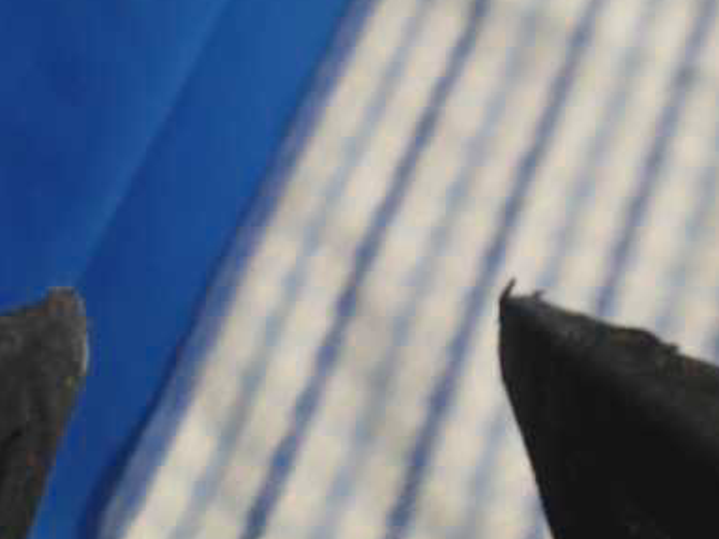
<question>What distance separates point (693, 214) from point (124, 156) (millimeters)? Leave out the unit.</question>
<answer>135</answer>
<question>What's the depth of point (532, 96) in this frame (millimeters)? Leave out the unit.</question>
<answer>300</answer>
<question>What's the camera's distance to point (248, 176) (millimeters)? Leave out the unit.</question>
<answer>284</answer>
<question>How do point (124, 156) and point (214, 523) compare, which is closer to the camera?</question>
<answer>point (214, 523)</answer>
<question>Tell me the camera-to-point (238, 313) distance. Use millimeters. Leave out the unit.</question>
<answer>267</answer>
